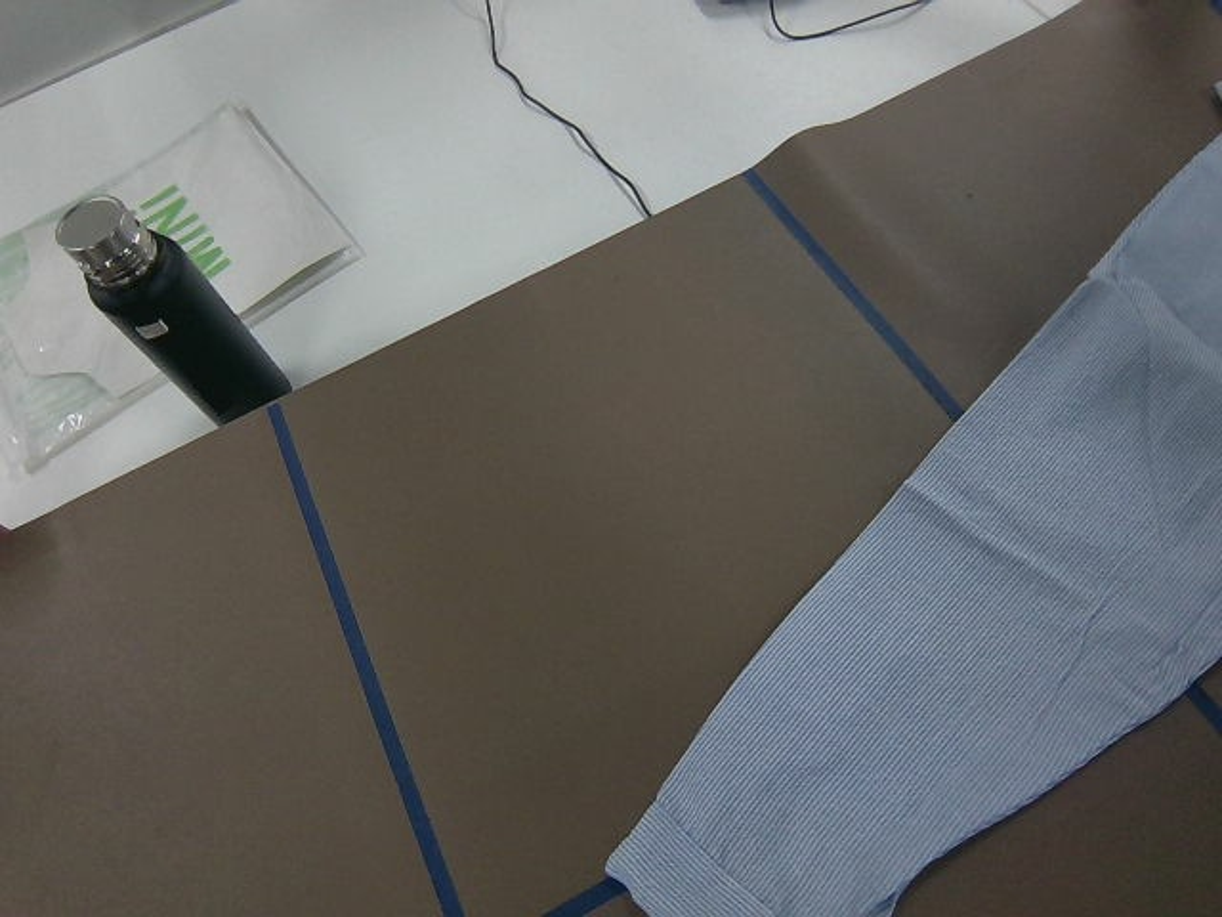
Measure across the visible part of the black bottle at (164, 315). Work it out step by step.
Real size ≈ 6.6 cm
Edge pixels: (136, 344), (203, 276)
Apparent size = √((203 - 136)² + (344 - 276)²) = 95 px
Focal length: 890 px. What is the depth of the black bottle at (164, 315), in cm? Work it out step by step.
Depth = focal length · real size / apparent size = 890 · 6.6 / 95 = 61.8 cm
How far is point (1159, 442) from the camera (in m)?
0.539
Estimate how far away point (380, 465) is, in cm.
61.1
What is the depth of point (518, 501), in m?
0.583
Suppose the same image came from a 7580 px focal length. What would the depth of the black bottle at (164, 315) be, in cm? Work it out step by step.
Depth = focal length · real size / apparent size = 7580 · 6.6 / 95 = 526.6 cm
